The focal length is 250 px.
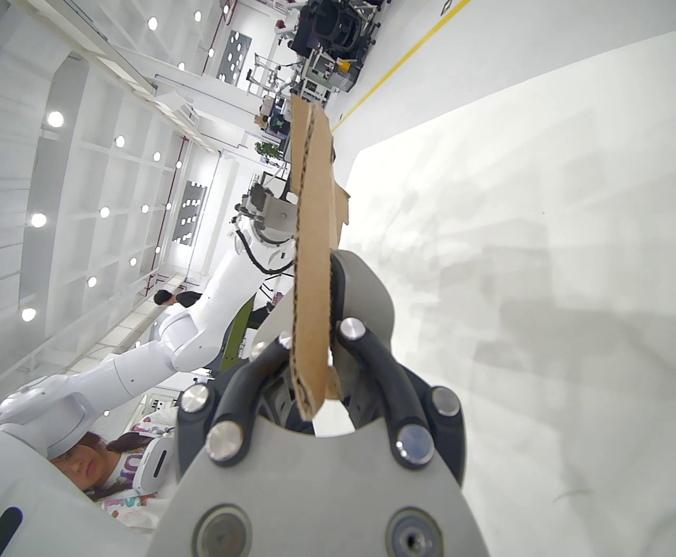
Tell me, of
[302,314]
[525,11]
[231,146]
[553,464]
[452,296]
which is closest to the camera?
[302,314]

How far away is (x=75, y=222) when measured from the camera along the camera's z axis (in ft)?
13.276

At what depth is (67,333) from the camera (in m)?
4.363

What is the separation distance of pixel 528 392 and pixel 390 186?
0.369 metres

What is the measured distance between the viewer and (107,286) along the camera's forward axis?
525.3 cm

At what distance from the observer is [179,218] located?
6.436 metres

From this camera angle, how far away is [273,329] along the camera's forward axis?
9.6 centimetres

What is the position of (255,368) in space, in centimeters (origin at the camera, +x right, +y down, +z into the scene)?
(-2.3, 3.2, 7.5)

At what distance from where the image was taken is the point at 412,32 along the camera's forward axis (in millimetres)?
2013

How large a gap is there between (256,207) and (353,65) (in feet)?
12.420

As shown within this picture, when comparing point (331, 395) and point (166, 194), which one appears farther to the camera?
point (166, 194)

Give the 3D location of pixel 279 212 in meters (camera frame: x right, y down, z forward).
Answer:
(-0.061, -0.060, 0.296)

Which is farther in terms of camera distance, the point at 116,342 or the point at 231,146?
the point at 231,146

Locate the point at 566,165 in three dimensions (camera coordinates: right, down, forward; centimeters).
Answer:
(18.1, -7.5, 17.8)

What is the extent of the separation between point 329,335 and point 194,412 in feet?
0.145

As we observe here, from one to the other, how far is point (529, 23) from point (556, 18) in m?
0.144

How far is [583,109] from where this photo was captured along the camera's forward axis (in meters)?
0.172

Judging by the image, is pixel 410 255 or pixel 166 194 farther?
pixel 166 194

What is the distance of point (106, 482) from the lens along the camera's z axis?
0.669m

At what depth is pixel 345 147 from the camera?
2886mm

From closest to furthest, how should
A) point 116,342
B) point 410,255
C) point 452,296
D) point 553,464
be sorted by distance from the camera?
1. point 553,464
2. point 452,296
3. point 410,255
4. point 116,342

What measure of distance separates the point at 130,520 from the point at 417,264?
104.2 cm

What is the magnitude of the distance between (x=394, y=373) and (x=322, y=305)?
0.030 meters
